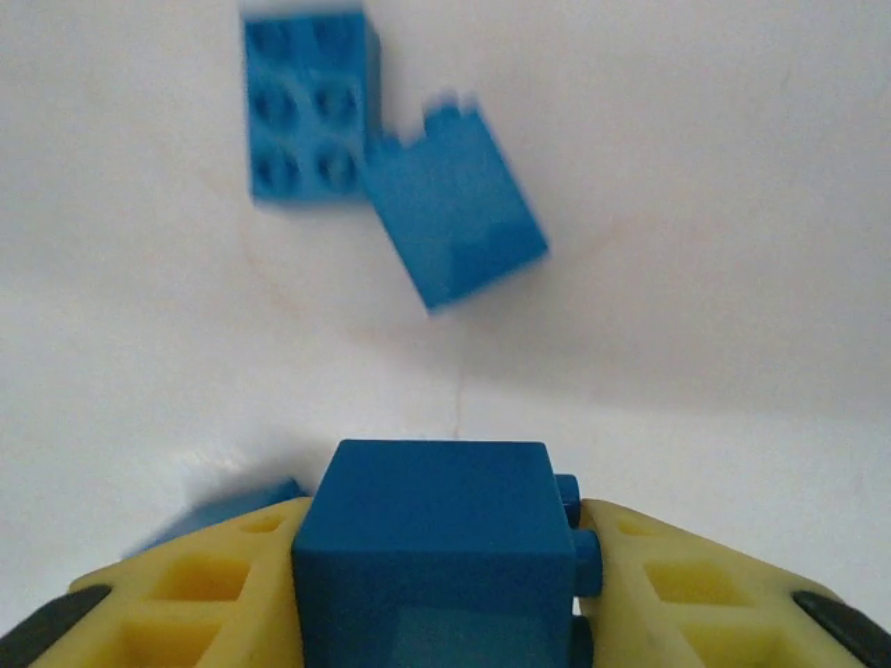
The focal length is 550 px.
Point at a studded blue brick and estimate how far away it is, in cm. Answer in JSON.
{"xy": [311, 63], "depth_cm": 13.7}
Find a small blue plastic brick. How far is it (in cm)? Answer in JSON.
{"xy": [447, 198], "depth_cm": 12.4}
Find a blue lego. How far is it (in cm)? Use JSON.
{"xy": [440, 560], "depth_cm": 7.4}
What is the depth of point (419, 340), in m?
0.161
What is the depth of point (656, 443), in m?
0.156
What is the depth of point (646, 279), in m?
0.151
